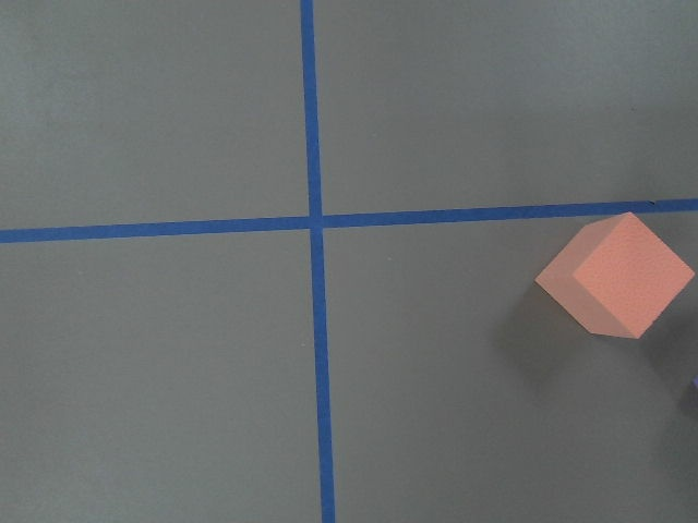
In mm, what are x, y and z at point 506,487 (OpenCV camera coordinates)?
(119, 170, 383)

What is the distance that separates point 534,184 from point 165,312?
0.990ft

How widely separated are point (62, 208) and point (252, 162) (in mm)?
148

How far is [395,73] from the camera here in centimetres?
39.9

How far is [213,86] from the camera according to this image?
15.50 inches

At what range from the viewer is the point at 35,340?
37.7cm

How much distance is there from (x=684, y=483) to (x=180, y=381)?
393 millimetres

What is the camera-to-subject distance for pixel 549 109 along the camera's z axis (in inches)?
15.82

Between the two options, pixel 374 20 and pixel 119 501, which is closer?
pixel 119 501

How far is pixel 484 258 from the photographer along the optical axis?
39.3 centimetres

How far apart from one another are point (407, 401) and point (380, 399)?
0.021 m

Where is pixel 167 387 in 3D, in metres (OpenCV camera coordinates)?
(-0.136, 0.093, 0.378)

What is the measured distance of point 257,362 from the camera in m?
0.382

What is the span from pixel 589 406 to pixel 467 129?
23.5 centimetres

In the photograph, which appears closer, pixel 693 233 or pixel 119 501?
pixel 119 501

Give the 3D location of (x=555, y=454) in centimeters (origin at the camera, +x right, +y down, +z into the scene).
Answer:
(15.7, 14.6, 38.5)

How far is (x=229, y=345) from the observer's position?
382 mm

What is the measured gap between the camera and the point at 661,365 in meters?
0.392

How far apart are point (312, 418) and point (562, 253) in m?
0.228

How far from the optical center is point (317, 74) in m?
0.397
